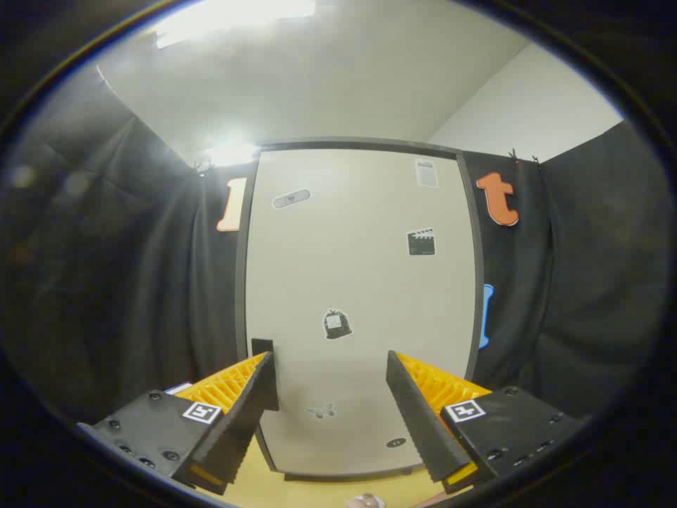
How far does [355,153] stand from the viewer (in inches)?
13.95

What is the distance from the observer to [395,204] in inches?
13.02

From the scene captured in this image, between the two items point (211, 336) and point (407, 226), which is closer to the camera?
point (407, 226)

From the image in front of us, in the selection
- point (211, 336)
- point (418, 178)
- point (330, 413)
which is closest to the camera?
point (330, 413)

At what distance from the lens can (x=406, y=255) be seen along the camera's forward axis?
0.313 meters

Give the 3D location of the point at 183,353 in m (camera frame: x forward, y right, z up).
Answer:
(0.731, -0.660, -0.473)

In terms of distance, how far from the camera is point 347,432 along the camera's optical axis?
0.846 ft

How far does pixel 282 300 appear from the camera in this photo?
30.2 cm

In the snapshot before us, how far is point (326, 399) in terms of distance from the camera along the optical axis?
0.888 ft

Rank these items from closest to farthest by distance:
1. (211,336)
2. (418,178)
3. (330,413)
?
(330,413) < (418,178) < (211,336)

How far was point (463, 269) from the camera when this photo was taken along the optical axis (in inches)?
12.14

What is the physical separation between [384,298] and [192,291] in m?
0.888

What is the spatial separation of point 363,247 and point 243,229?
18.0cm

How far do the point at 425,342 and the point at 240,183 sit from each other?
106.7cm

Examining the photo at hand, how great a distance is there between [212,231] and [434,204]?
3.069 ft

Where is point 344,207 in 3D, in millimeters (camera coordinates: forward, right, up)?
(331, 9, 79)

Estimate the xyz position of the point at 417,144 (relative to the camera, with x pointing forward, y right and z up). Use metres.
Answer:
(0.363, 0.144, 0.232)

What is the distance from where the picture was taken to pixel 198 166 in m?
1.024

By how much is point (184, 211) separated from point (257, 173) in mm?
804

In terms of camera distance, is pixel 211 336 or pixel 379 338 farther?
pixel 211 336

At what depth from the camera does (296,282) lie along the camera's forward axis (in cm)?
30.7

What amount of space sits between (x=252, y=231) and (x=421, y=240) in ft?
0.807
